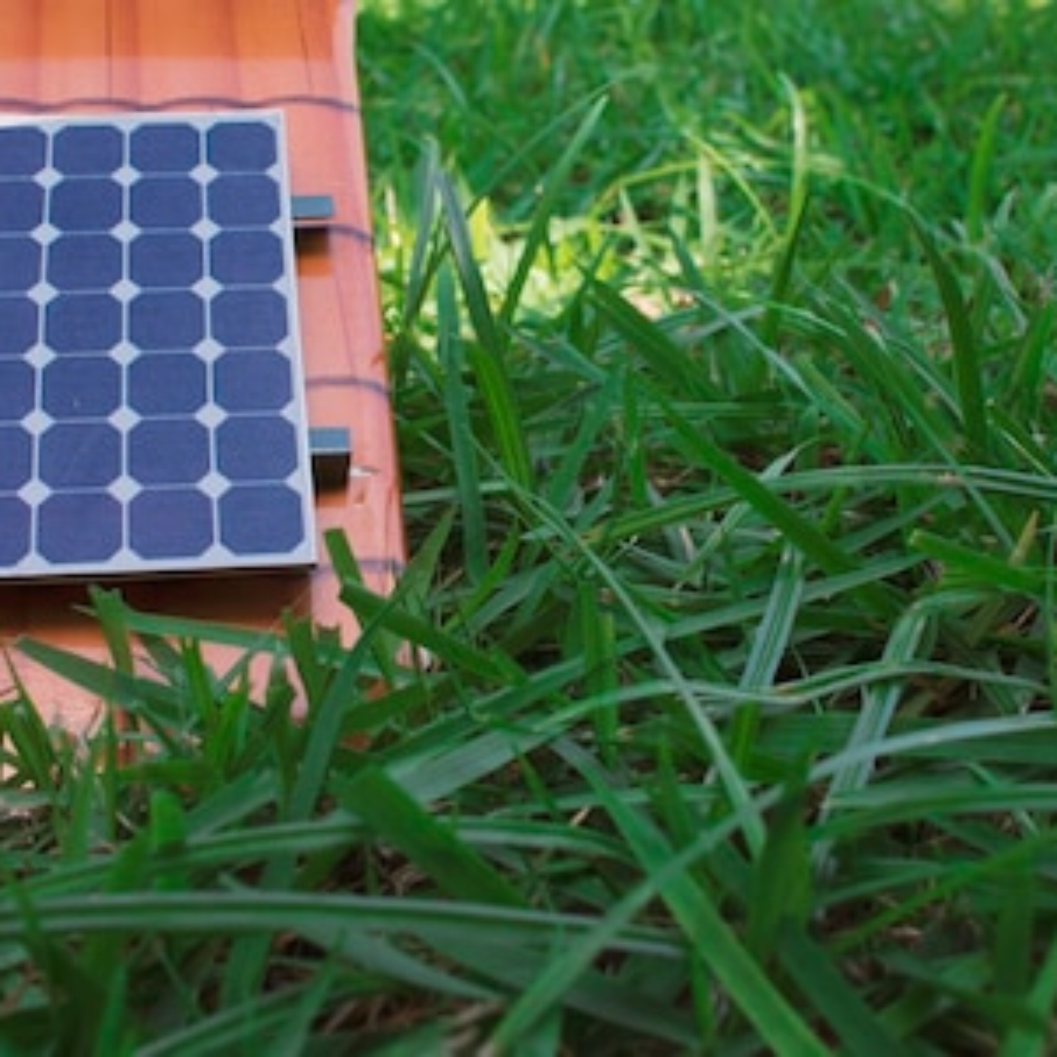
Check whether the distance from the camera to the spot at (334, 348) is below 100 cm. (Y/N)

Y

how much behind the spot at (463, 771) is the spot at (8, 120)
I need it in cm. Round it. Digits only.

13

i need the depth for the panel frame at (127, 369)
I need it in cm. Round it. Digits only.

59

